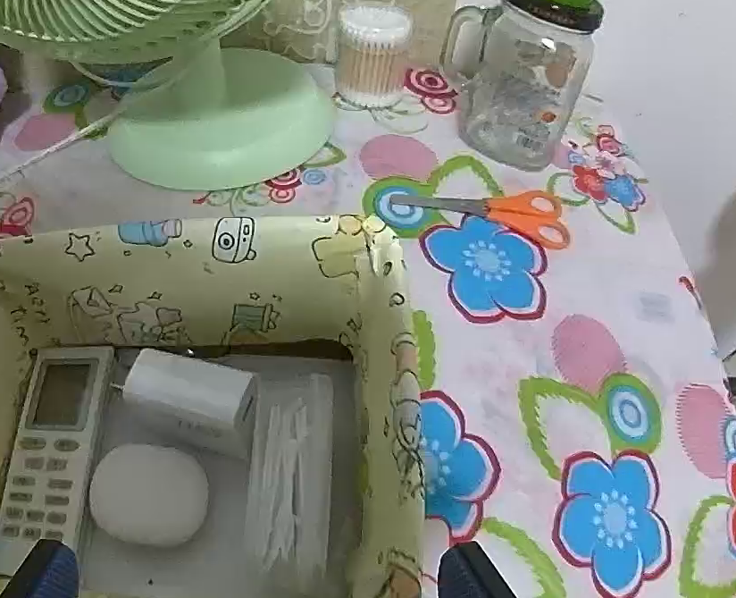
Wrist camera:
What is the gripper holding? The gripper isn't holding anything.
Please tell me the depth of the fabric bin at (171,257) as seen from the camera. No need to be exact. 22 centimeters.
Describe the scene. A table with a colorful floral cloth holds a green fan, a container of cotton swabs, a glass jar with a handle and orange-handled scissors. In front is a pale yellow patterned box containing a white remote control, a white charger, a rounded white object and a clear case of thin white sticks. Two dark gripper fingertips show at the bottom edge.
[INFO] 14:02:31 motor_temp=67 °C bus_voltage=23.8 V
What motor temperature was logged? The logged motor temperature was 67 °C.
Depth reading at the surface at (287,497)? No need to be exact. 21 centimeters.
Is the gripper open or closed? The gripper is open, with its two fingers spread wide apart.
